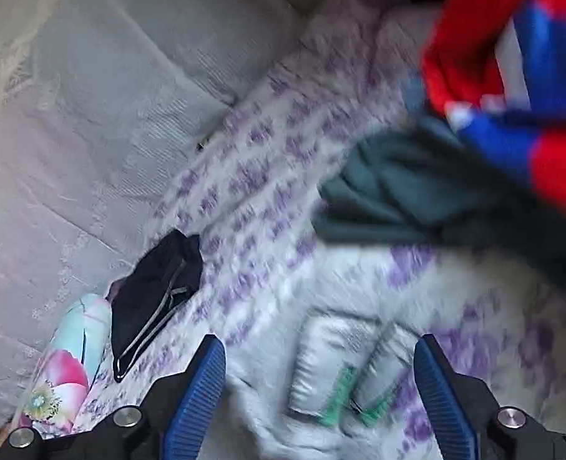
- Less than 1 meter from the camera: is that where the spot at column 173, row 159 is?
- yep
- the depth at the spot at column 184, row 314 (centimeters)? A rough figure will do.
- 55 centimeters
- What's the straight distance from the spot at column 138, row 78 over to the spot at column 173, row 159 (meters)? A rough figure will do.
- 0.20 meters
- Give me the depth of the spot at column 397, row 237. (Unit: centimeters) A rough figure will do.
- 26 centimeters
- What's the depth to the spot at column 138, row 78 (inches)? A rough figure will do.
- 29 inches
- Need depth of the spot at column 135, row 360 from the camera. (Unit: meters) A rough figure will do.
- 0.60 meters
